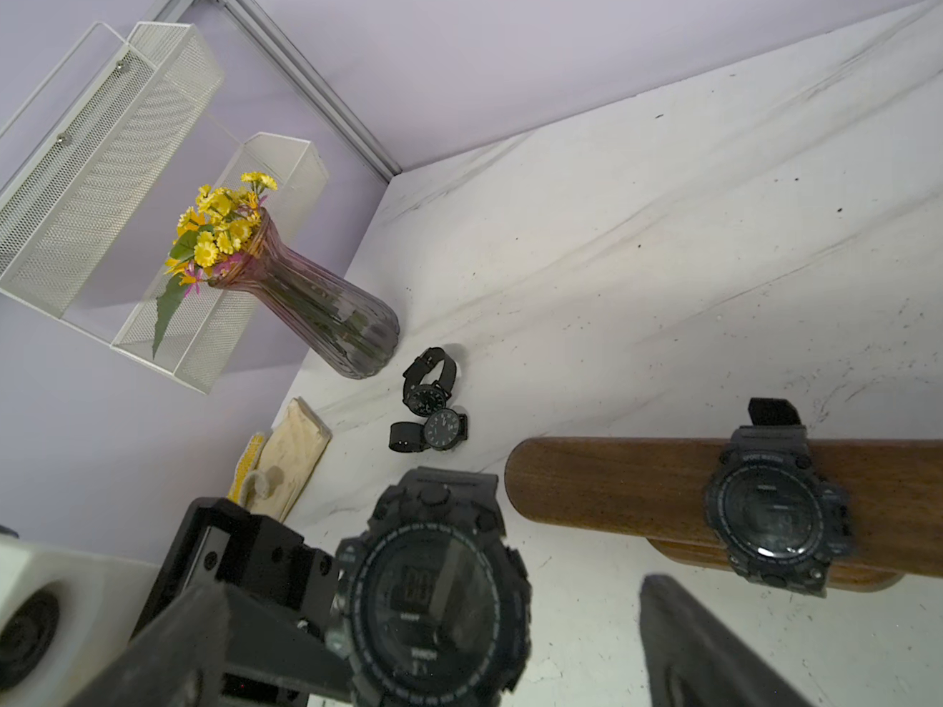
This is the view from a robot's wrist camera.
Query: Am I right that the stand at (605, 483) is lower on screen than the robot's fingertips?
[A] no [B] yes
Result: A
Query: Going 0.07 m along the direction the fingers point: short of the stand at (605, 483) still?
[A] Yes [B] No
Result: A
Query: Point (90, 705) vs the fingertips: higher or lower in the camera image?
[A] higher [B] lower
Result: B
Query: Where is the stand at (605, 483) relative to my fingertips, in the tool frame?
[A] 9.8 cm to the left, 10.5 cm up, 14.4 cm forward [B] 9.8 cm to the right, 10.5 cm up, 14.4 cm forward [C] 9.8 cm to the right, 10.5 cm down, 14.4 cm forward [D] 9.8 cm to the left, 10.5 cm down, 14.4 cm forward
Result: C
